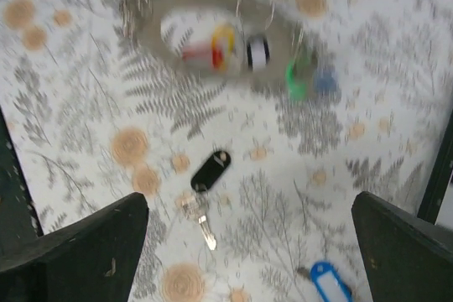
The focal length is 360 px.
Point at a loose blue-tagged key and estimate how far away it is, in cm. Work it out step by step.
Position in the image: (330, 288)
Edge pixels: (319, 294), (343, 281)
Span in the image = sqrt((343 - 319)^2 + (294 - 281)^2) = 27 px
Real span: about 2.4 cm
Distance from the camera = focal length * real span / span in the image = 360 * 2.4 / 27 = 32.0 cm
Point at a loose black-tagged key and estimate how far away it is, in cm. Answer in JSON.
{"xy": [210, 169], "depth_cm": 35.2}
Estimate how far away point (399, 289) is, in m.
0.10
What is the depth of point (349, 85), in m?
0.36
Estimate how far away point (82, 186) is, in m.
0.36
